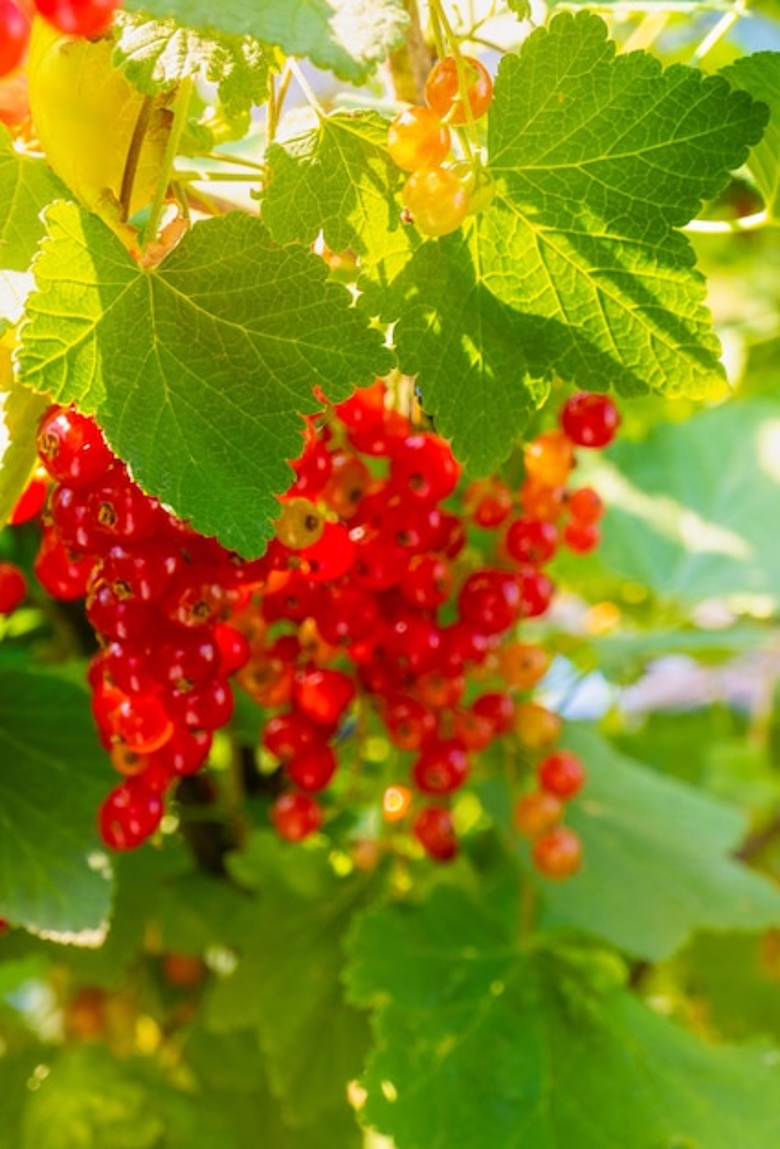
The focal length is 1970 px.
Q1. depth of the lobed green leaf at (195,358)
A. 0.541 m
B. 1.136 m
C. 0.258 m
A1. C

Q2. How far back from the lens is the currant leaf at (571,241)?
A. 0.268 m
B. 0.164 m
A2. A

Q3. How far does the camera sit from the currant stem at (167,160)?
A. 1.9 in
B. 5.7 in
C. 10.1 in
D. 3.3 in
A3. C

